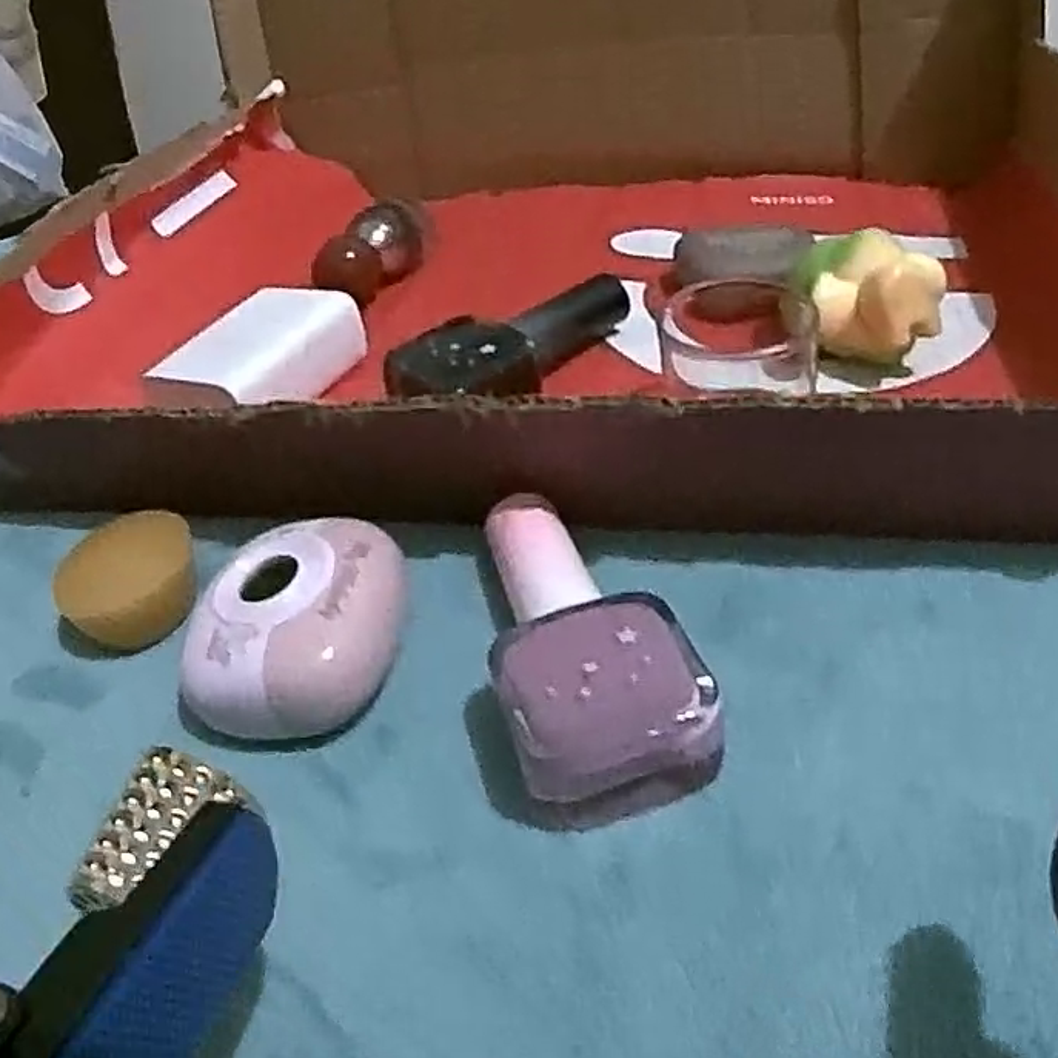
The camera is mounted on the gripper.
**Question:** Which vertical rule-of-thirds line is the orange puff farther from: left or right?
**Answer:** right

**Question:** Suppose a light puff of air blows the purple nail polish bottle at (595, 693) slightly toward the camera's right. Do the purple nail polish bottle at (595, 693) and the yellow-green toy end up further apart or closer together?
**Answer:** closer together

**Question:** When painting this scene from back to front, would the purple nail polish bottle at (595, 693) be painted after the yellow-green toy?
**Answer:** yes

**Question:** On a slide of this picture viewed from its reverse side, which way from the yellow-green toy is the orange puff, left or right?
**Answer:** right

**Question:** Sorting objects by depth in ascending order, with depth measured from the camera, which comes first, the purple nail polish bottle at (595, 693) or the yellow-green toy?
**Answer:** the purple nail polish bottle

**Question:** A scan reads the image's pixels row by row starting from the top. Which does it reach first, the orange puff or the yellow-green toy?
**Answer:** the yellow-green toy

